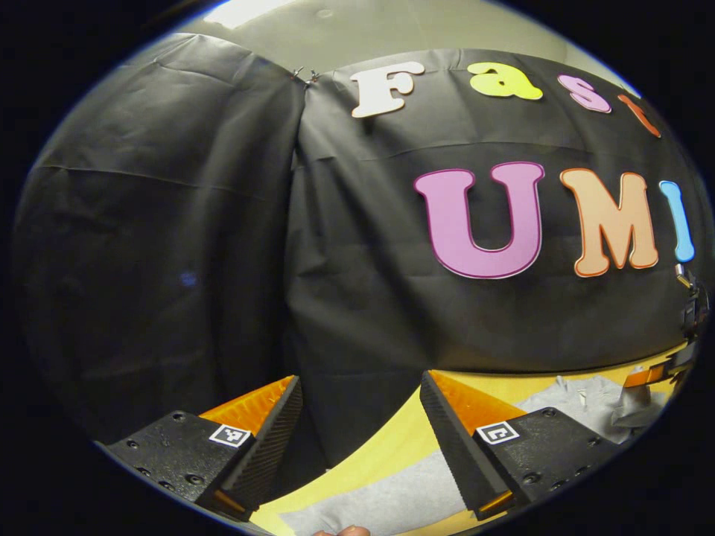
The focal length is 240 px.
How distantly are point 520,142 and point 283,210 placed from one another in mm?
711

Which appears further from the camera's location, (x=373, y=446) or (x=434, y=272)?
(x=434, y=272)

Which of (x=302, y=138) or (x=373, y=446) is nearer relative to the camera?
(x=373, y=446)

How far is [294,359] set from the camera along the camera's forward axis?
0.673 meters

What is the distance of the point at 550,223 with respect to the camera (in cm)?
42.6

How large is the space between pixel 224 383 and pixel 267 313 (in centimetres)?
23.9

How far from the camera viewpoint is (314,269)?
0.680 meters

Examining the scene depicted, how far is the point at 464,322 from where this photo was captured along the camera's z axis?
560mm

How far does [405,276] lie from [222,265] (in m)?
0.442

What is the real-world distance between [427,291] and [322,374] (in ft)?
1.413

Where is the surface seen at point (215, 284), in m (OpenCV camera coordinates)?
(-0.294, 0.038, 0.431)

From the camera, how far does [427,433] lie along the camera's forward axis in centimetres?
35.5

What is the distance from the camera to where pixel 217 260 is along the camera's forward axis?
0.437m

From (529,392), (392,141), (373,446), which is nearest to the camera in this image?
(373,446)

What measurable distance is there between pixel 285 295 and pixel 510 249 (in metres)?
0.624

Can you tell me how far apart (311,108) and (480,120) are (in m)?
0.601

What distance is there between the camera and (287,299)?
68.7cm

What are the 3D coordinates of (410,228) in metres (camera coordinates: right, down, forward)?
(0.135, -0.115, 0.595)

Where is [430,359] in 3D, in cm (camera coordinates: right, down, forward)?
(21.1, 30.1, 62.4)

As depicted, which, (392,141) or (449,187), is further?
(392,141)

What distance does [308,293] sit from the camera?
0.686m

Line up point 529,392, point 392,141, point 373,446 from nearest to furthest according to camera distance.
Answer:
point 373,446
point 529,392
point 392,141

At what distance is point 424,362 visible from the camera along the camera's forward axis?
628mm
